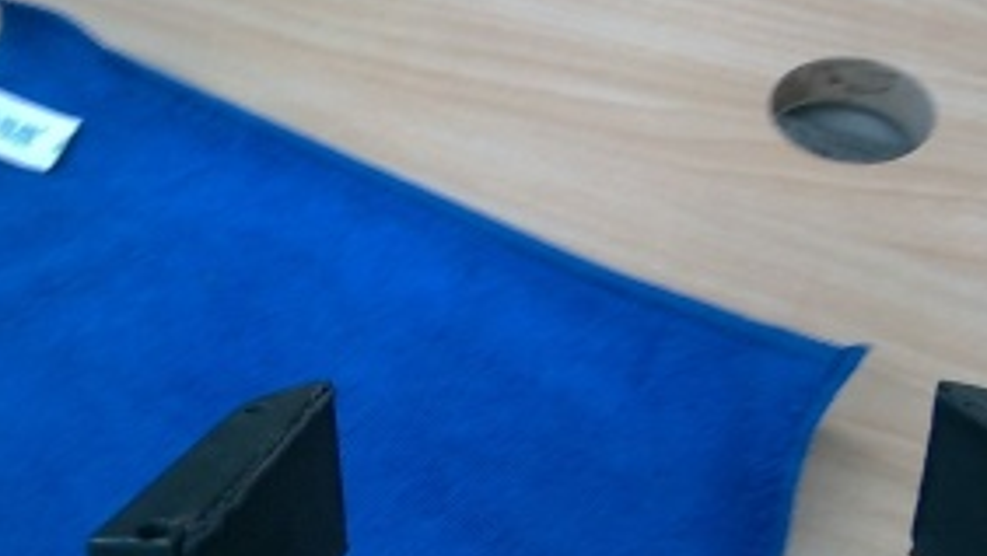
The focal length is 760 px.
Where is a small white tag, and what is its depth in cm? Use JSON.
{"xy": [8, 127], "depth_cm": 24.9}
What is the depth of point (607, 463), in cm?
17.8
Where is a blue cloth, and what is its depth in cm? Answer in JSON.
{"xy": [75, 305], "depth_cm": 21.6}
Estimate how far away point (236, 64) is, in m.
0.273
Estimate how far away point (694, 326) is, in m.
0.196
